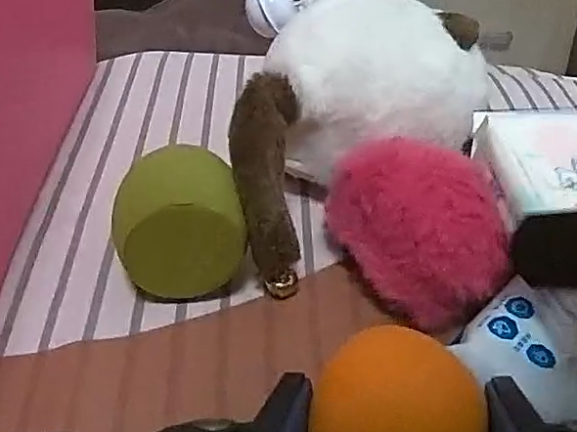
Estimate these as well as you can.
**To centre the orange ball at pixel (396, 420), which direction would be counterproductive to pan, right or left?**
left

**Would the pink fluffy ball at pixel (413, 213) be in the half of this photo touching the neighbouring image if the neighbour went on the left?**
no

**To put the pink fluffy ball at pixel (413, 213) at the image centre by turning the camera, should the camera turn right or left?**
right

**If both were identical tools, which would look larger to this wrist camera, the pink fluffy ball at pixel (413, 213) or the orange ball at pixel (396, 420)?**
the orange ball

**If a robot told to pick up whichever of the green soft cylinder at pixel (179, 231) or the orange ball at pixel (396, 420) is on the right grabbed the wrong one, which did it grab?**
the green soft cylinder

**Taking the top-left corner as the origin, which would have the maximum y pixel coordinate, the orange ball at pixel (396, 420) or the pink fluffy ball at pixel (413, 213)?**
the orange ball

